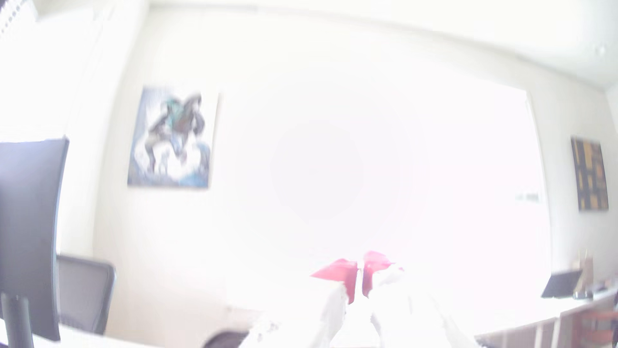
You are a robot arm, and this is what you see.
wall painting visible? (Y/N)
Y
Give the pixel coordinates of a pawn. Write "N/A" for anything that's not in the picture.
N/A
